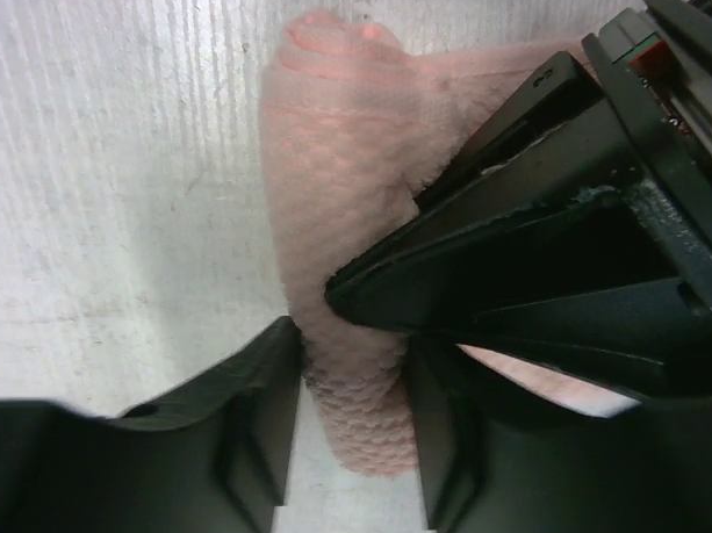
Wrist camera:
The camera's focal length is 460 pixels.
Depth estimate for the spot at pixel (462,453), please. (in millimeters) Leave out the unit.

68

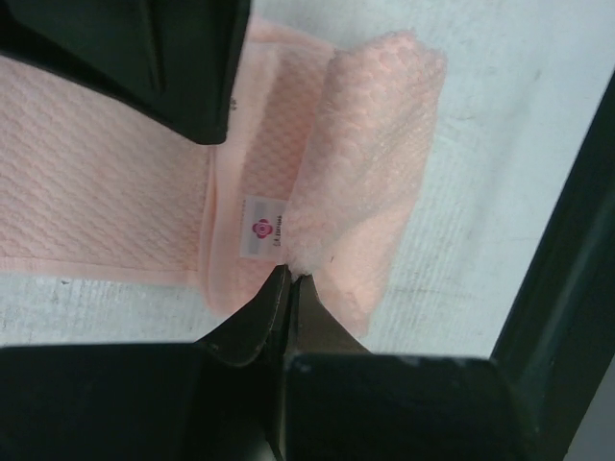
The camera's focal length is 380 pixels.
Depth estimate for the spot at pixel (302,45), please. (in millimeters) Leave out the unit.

170

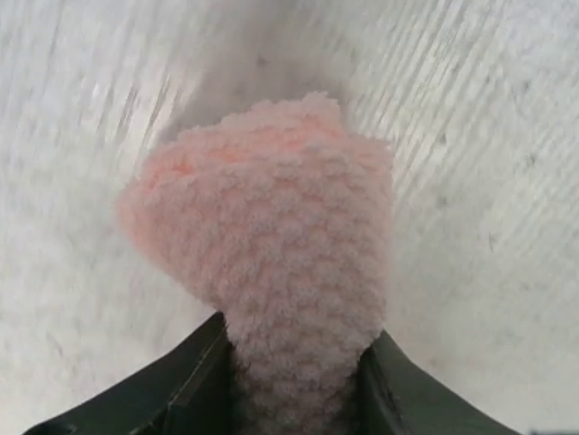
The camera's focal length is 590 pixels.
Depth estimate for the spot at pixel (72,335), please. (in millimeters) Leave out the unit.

180

